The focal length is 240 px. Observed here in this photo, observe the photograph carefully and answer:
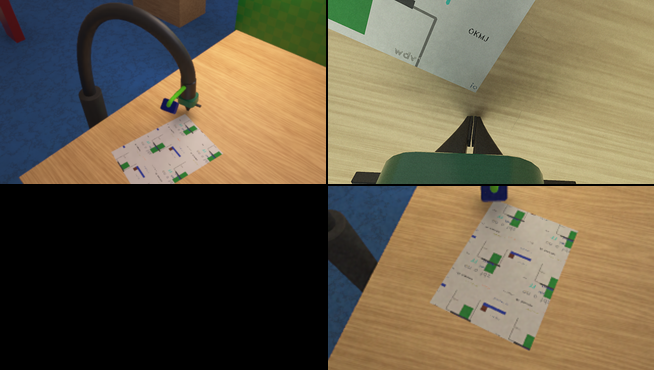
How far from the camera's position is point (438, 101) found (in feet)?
0.459

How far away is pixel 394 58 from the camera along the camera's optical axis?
0.404 feet

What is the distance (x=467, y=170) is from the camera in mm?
84

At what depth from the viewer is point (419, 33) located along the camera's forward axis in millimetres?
114

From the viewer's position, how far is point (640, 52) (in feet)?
0.388

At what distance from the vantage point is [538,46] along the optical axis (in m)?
0.117

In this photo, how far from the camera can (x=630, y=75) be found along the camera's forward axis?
0.414 feet

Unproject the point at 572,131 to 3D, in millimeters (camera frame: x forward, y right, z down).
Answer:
(152, 52, 25)

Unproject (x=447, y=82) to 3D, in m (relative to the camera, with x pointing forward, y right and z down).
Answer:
(0.132, -0.024, -0.005)

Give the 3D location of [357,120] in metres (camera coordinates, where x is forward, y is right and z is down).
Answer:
(0.151, -0.084, 0.018)

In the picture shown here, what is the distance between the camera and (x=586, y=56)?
0.394ft

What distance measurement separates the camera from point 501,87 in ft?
0.435
